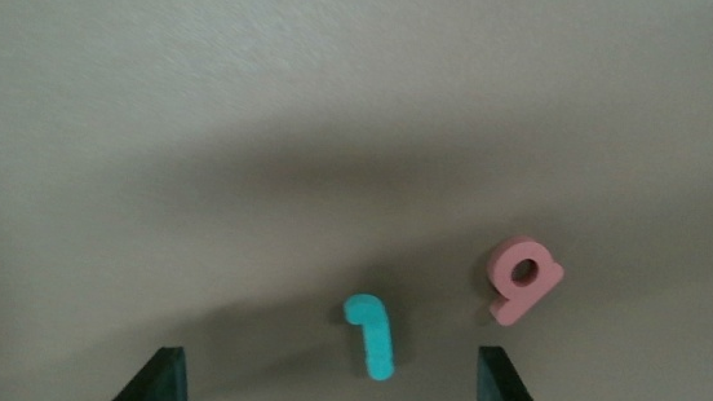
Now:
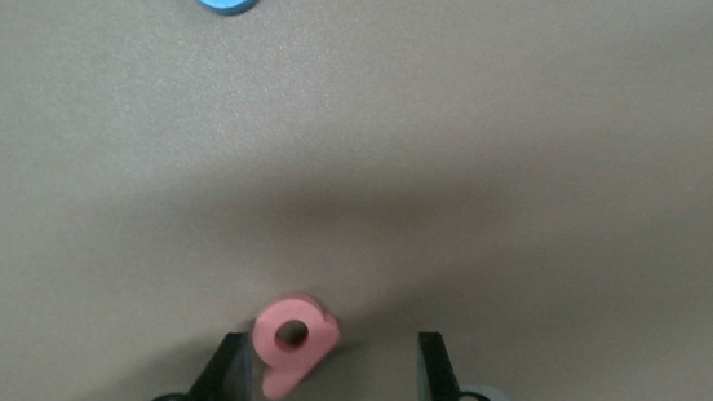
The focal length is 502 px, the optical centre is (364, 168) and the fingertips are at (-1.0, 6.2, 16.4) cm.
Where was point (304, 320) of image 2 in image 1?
[537, 260]
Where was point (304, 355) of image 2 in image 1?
[532, 290]
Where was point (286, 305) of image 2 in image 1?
[523, 246]
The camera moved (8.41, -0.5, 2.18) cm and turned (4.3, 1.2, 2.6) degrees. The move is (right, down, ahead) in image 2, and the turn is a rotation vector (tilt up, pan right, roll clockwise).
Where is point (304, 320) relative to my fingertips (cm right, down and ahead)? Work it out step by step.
Match in image 1: (537, 260)
Lens distortion: small
With the camera's turn undone = (537, 260) rotated by (-4.3, -1.2, -2.6) degrees = (533, 291)
Shift in x = 533 - 304 = 229 px
Pixels from centre = 533 - 364 = 169 px
Depth = (focal length * move right - pixels from centre * move ahead) / shift = (502 * 8.41 - 169 * 2.18) / 229 = (4221.82 - 368.42) / 229 = 3853.4 / 229 = 16.8 cm
Right of the camera = (x - centre x) * depth / focal length = (304 - 364) * 16.8 / 502 = -2.0 cm
Down from the camera = (y - centre y) * depth / focal length = (320 - 168) * 16.8 / 502 = 5.1 cm
Offset = (right, down, depth) - fingertips = (-2.0, 5.1, 16.8) - (-1.0, 6.2, 16.4) = (-1.0, -1.1, 0.4) cm
If I closed now, would that point be between the fingertips? maybe
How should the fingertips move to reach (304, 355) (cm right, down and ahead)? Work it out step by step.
Match in image 1: (532, 290)
Lens distortion: small
With the camera's turn undone = (532, 290) rotated by (-4.3, -1.2, -2.6) degrees = (530, 322)
Shift in x = 530 - 304 = 226 px
Pixels from centre = 530 - 364 = 166 px
Depth = (focal length * move right - pixels from centre * move ahead) / shift = (502 * 8.41 - 166 * 2.18) / 226 = (4221.82 - 361.88) / 226 = 3859.94 / 226 = 17.1 cm
Right of the camera = (x - centre x) * depth / focal length = (304 - 364) * 17.1 / 502 = -2.0 cm
Down from the camera = (y - centre y) * depth / focal length = (355 - 168) * 17.1 / 502 = 6.4 cm
Offset = (right, down, depth) - fingertips = (-2.0, 6.4, 17.1) - (-1.0, 6.2, 16.4) = (-1.0, 0.2, 0.7) cm
If I closed now, would that point be between the fingertips? maybe
